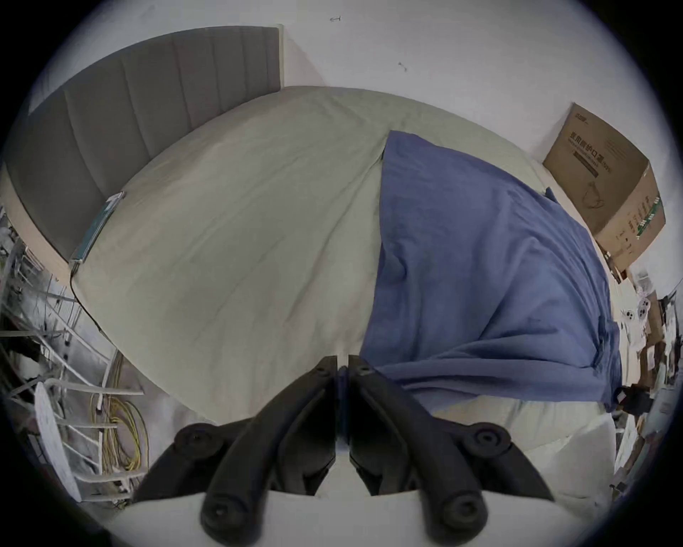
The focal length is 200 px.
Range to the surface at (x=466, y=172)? 30.3 centimeters
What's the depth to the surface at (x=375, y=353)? 13.9 centimeters
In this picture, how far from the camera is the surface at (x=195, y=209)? 20.6 centimeters
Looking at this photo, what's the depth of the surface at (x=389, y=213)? 21.5 centimeters
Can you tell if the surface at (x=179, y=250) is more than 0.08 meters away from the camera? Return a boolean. true
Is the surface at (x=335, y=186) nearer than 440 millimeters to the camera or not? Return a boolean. true
